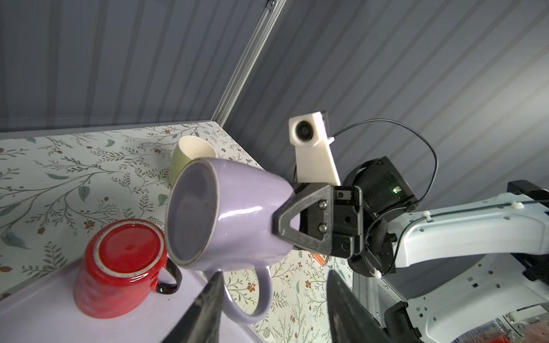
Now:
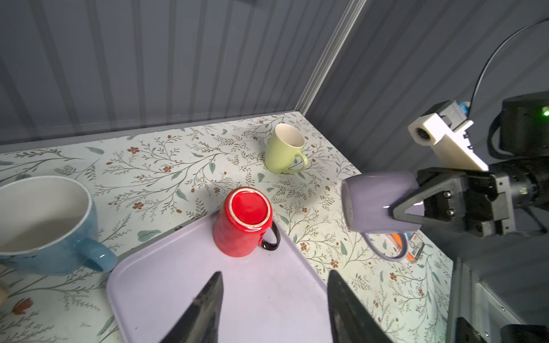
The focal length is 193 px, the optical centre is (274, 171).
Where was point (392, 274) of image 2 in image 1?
[307, 282]
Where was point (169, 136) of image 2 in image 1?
[1, 150]
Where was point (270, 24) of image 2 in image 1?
[170, 21]
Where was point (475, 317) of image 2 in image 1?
[370, 302]
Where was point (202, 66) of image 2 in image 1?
[65, 54]
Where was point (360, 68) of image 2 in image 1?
[273, 84]
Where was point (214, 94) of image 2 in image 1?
[92, 94]
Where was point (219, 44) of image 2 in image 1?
[92, 30]
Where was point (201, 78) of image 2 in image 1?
[65, 71]
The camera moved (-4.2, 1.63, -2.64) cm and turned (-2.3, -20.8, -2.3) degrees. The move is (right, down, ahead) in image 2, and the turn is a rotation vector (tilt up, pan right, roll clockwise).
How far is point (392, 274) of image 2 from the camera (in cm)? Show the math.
Same point in image 1: (307, 282)
Lens distortion: small, but non-square pixels can throw off triangulation
Estimated depth ≈ 45.5 cm
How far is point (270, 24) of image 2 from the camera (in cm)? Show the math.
Same point in image 1: (170, 21)
Lens distortion: small, but non-square pixels can throw off triangulation
Estimated depth ≈ 48.6 cm
